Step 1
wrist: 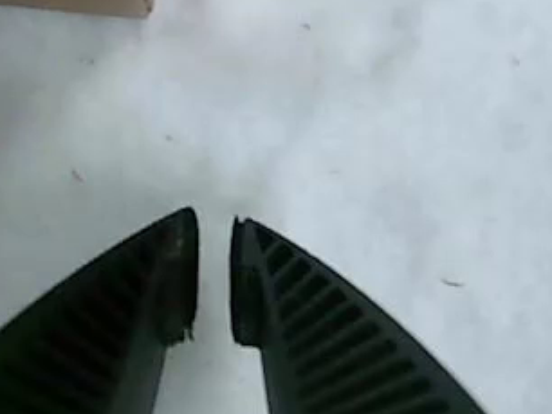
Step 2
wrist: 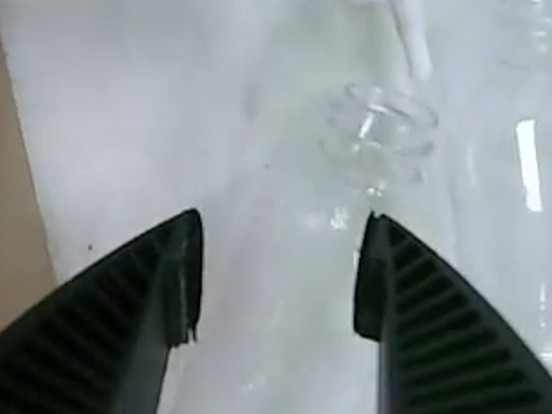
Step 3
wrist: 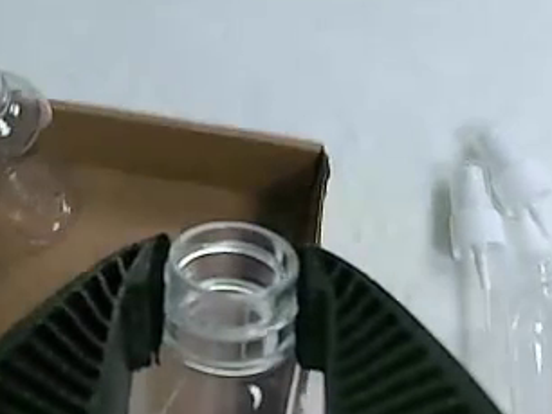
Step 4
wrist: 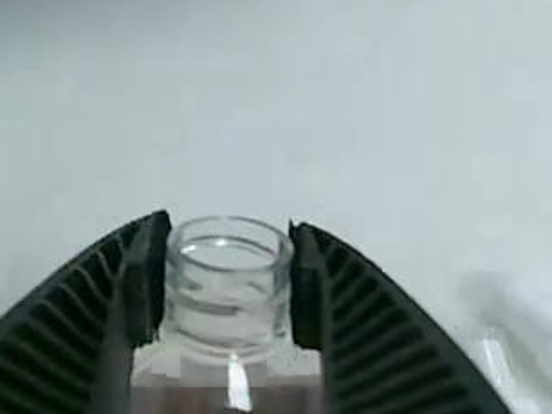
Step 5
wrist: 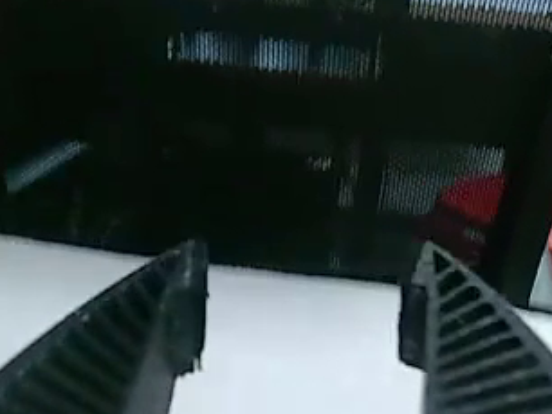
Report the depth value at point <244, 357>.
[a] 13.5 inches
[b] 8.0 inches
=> [a] 13.5 inches
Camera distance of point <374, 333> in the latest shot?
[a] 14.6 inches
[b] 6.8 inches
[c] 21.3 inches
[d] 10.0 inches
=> [a] 14.6 inches
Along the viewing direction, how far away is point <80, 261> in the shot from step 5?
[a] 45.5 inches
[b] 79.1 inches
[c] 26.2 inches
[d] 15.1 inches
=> [d] 15.1 inches
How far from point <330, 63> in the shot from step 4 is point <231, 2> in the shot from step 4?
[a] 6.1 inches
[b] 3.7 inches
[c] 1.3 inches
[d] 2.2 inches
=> [d] 2.2 inches
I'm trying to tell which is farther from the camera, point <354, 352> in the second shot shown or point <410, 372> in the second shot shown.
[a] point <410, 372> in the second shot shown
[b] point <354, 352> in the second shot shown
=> [b] point <354, 352> in the second shot shown
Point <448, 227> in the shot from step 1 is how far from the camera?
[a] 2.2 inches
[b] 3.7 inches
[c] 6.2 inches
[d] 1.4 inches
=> [c] 6.2 inches
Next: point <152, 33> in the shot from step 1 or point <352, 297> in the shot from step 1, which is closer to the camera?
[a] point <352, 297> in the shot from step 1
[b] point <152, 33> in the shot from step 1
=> [a] point <352, 297> in the shot from step 1
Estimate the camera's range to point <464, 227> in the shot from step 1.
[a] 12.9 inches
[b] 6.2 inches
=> [b] 6.2 inches
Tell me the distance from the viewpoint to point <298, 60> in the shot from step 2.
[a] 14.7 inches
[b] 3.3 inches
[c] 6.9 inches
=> [c] 6.9 inches
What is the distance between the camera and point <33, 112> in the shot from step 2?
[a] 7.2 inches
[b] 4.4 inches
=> [a] 7.2 inches
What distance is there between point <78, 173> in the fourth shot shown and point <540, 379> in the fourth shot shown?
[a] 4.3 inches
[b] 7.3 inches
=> [b] 7.3 inches
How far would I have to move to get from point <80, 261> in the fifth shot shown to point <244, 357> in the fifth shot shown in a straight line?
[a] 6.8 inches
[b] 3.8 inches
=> [b] 3.8 inches
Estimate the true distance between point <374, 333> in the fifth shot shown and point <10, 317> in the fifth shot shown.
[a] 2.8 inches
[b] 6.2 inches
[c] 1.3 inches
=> [b] 6.2 inches
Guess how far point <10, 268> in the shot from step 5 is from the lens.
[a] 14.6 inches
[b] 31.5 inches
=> [a] 14.6 inches
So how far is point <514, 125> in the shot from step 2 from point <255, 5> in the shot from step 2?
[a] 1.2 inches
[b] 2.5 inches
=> [b] 2.5 inches
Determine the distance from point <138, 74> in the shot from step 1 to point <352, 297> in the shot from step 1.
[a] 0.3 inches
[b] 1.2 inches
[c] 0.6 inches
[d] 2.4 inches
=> [d] 2.4 inches
